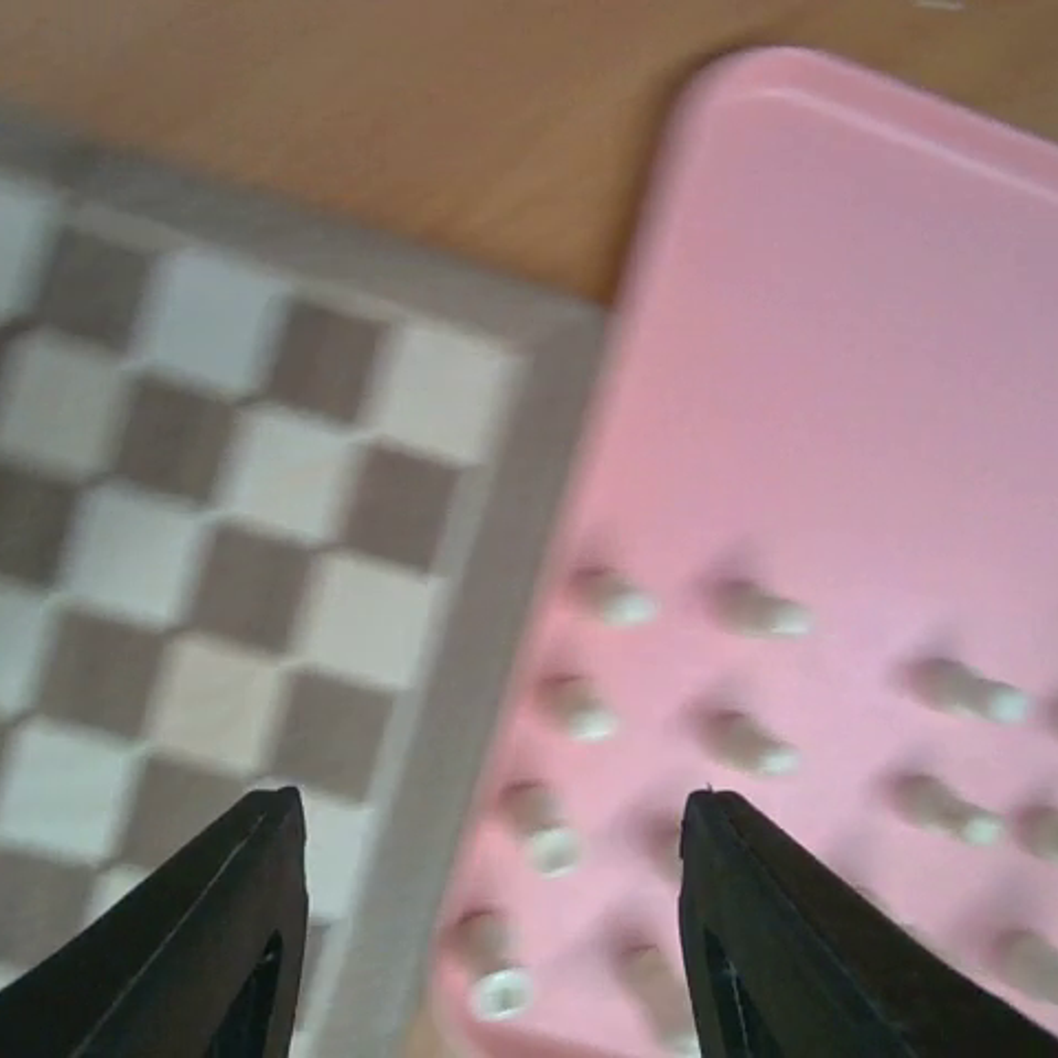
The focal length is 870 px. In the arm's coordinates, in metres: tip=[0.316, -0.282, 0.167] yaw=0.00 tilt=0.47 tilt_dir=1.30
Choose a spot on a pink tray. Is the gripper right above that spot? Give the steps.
Pink tray: pixel (902, 397)
Where the gripper would land: (429, 677)
Error right in the picture ~ 0.147 m
Error up in the picture ~ 0.079 m
Picture right, in the arm's axes = (cos(yaw), sin(yaw)) = (cos(0.00), sin(0.00)) = (1.000, 0.000)
Picture up, in the arm's axes = (-sin(yaw), cos(yaw)) = (0.000, 1.000)
Move = error right * picture right + error up * picture up = 0.147 * (1.000, 0.000) + 0.079 * (0.000, 1.000) = (0.147, 0.079) m
New position = tip + move = (0.316, -0.282) + (0.147, 0.079) = (0.463, -0.203) m
Distance to move = sqrt(0.147**2 + 0.079**2) = 0.167 m
Lined up (within 0.02 m)? 0.167 >= 0.02, so no
